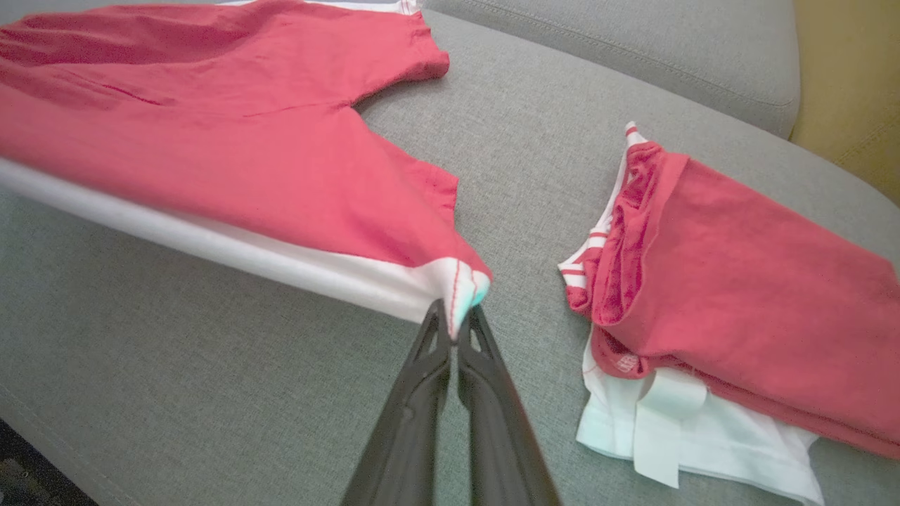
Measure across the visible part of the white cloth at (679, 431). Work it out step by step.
Real span: about 11.9 cm
Endpoints: (589, 395), (820, 487)
Span in the image = sqrt((820 - 589)^2 + (487 - 395)^2) = 249 px
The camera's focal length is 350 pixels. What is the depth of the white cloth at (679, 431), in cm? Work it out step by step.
Distance = focal length * real span / span in the image = 350 * 11.9 / 249 = 16.7 cm
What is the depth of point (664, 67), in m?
0.428
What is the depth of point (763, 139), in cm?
31.7
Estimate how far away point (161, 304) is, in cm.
18.9
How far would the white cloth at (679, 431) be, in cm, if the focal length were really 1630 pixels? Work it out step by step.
Distance = focal length * real span / span in the image = 1630 * 11.9 / 249 = 77.9 cm
